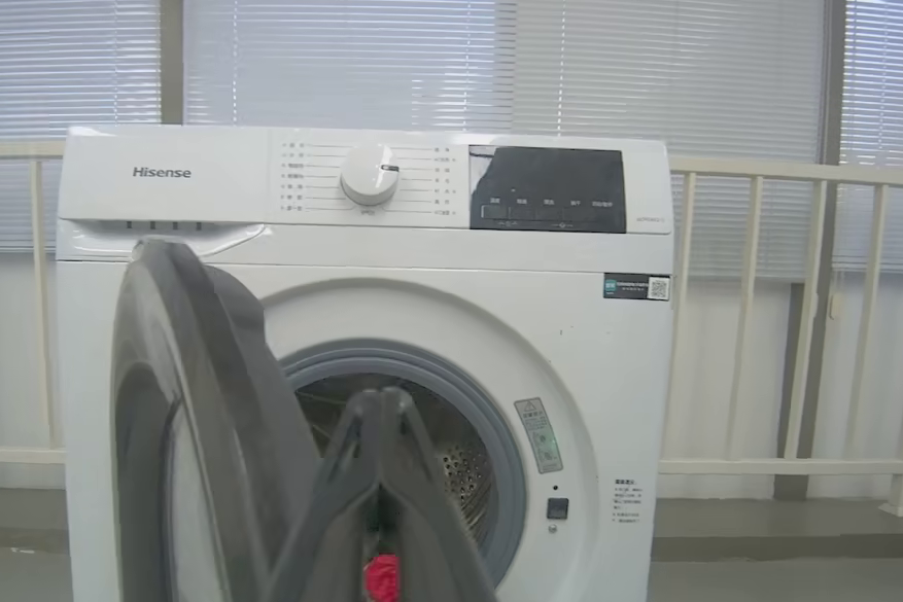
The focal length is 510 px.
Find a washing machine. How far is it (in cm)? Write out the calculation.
Position in the image: (449, 258)
Edges: (63, 415), (663, 415)
Apparent size = 663 - 63 = 600 px
Real size ≈ 56.1 cm
Depth = focal length × real size / apparent size = 510 × 56.1 / 600 = 47.7 cm
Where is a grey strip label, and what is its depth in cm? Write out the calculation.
Position in the image: (531, 413)
Edges: (527, 399), (553, 471)
Apparent size = √((553 - 527)² + (471 - 399)²) = 77 px
Real size ≈ 7.8 cm
Depth = focal length × real size / apparent size = 510 × 7.8 / 77 = 51.7 cm
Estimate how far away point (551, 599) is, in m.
0.508
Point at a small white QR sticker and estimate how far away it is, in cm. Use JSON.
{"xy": [660, 284], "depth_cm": 46.0}
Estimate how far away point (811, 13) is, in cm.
114.6
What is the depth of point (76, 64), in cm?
111.1
